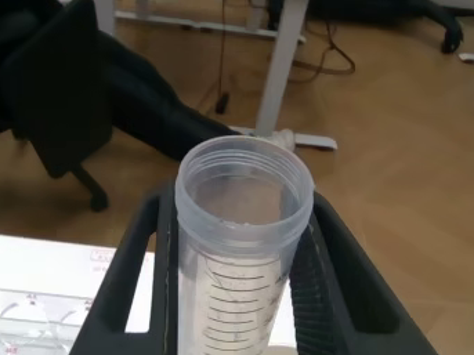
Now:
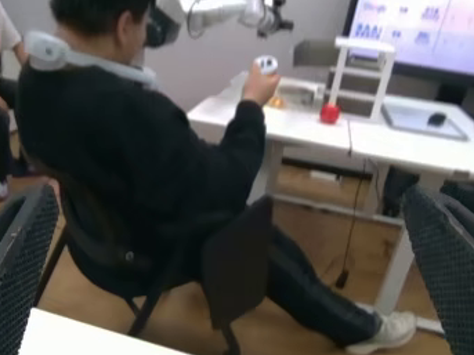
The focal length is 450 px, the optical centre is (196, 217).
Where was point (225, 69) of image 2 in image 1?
out of view
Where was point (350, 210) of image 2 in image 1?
[232, 27]
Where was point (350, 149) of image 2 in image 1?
out of view
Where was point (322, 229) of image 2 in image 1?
[202, 52]
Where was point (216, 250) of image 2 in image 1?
[19, 76]
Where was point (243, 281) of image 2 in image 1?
[76, 114]
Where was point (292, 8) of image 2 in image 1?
out of view
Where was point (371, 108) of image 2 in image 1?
out of view
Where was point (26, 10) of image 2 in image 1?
out of view
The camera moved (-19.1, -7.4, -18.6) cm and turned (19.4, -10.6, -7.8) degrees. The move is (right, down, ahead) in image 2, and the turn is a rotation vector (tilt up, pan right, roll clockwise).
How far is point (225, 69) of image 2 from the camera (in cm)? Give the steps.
Same point in image 1: out of view, so can't triangulate
Estimated depth: about 308.4 cm
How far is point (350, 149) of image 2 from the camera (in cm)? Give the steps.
Same point in image 1: out of view, so can't triangulate
Estimated depth: about 149.0 cm
